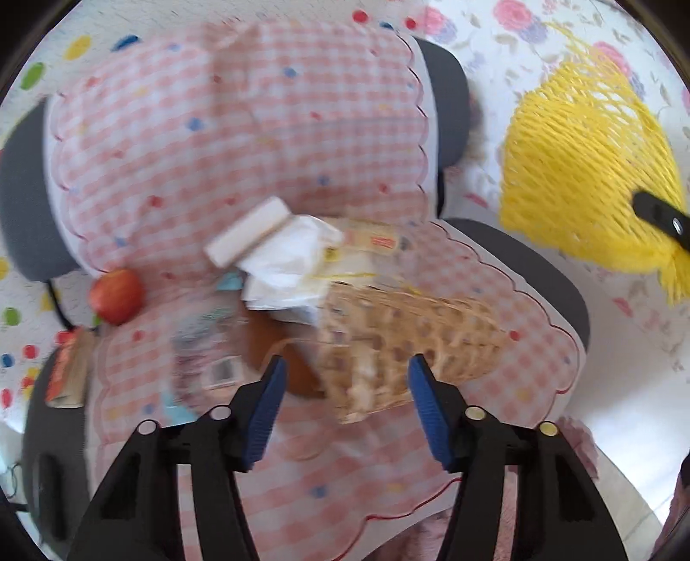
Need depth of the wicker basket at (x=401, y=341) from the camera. That's 14.7 centimetres.
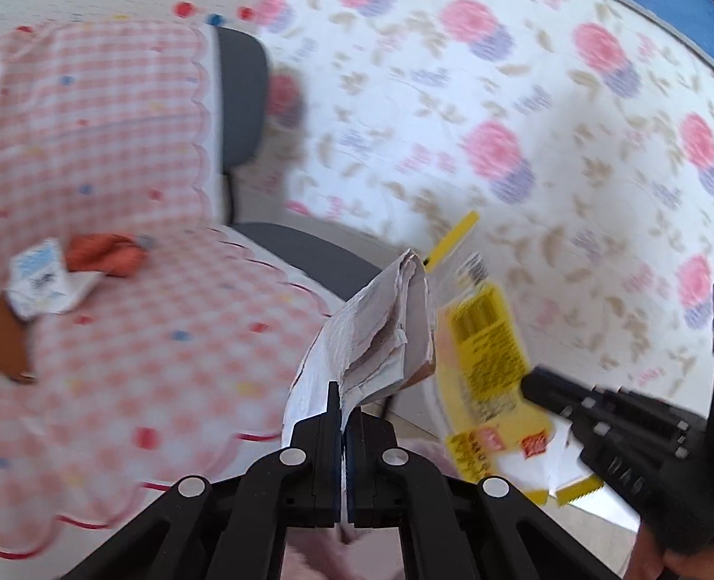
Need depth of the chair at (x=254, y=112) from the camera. That's 46.6 centimetres.
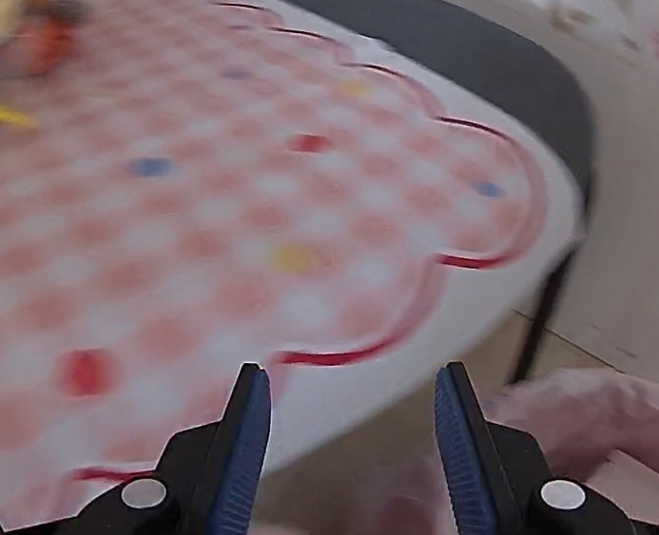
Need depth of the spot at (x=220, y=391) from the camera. That's 18.1 centimetres.
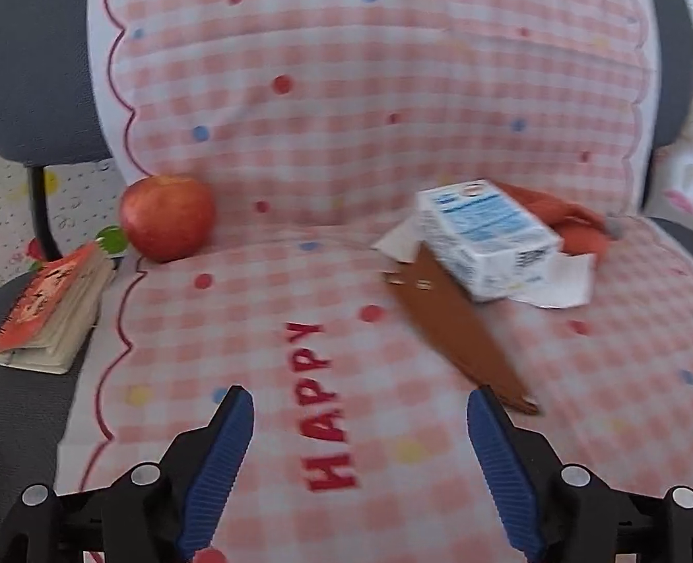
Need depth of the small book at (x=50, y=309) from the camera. That's 21.3 centimetres.
